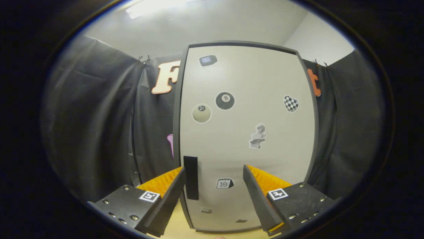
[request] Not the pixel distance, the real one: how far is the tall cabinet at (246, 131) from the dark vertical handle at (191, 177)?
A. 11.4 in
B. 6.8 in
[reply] B. 6.8 in
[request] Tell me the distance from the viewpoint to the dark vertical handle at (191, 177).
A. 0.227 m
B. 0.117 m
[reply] A. 0.227 m
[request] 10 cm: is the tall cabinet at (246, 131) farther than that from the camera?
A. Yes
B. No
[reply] A. Yes
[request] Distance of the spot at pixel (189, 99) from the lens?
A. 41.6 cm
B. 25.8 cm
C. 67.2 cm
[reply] B. 25.8 cm
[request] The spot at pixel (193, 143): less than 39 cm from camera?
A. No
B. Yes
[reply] B. Yes
